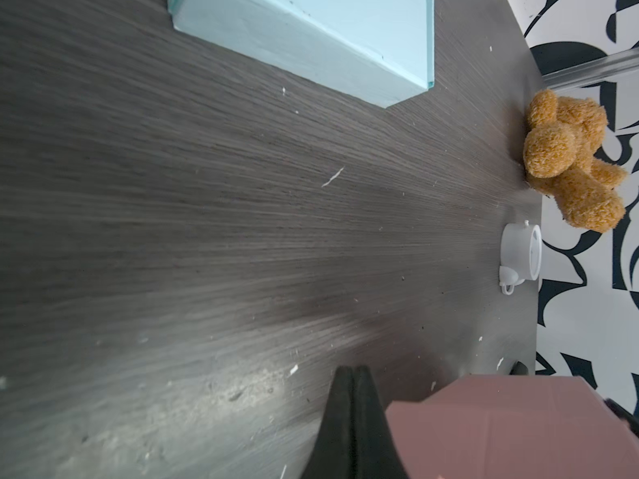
Quick one: depth of point column 335, row 149? Report lengths in centimetres. A rough figure will do. Tell me briefly.
=> 18 cm.
Quick one: depth of point column 96, row 251? Report lengths in centimetres. A rough figure will do. Tell me briefly.
=> 11 cm.
Quick one: depth of point column 548, row 119? Report lengths in centimetres. A rough figure will do. Tell me briefly.
=> 45 cm.
Quick one: depth of point column 600, row 173? Report lengths in centimetres. A rough figure will do. Tell me briefly.
=> 44 cm.
Quick one: depth of point column 541, row 287? Report lengths in centimetres. A rough figure will do. Tell me briefly.
=> 65 cm.
Quick one: depth of point column 371, row 173? Report lengths in centimetres. A rough figure will do. Tell me briefly.
=> 21 cm.
